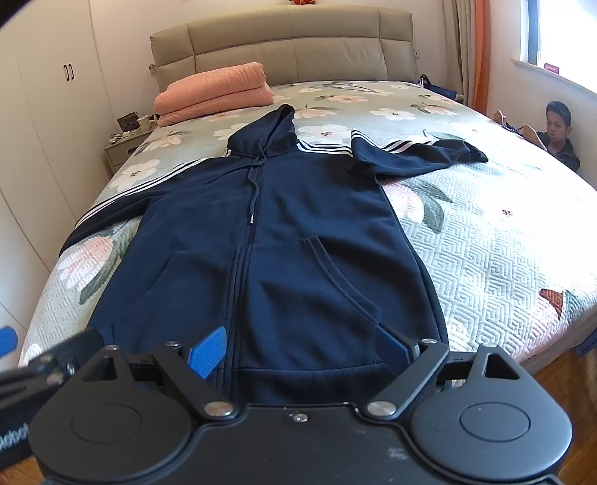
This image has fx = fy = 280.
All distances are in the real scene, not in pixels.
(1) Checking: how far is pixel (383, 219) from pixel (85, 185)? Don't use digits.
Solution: One hundred eighty-three centimetres.
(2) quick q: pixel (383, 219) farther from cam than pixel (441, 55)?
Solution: No.
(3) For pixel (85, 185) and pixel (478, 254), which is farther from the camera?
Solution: Pixel (85, 185).
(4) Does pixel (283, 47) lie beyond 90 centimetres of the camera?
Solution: Yes.
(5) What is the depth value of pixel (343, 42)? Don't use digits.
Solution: One hundred fifty-one centimetres.
